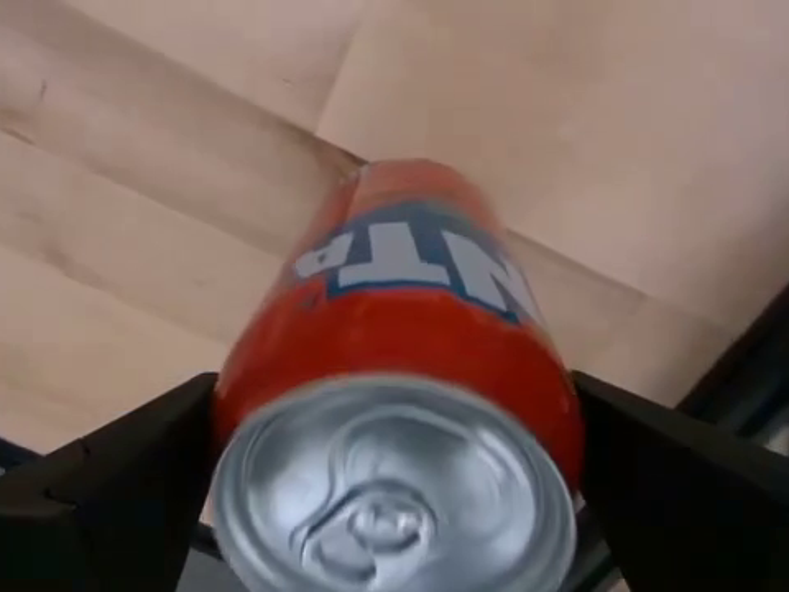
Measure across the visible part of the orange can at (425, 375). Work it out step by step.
True size ~ 5.7 cm
Edge pixels: (221, 375), (567, 375)
Apparent size = 567 - 221 = 346 px
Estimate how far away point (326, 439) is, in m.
0.081
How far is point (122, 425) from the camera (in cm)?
8.0
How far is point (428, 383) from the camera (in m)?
0.076
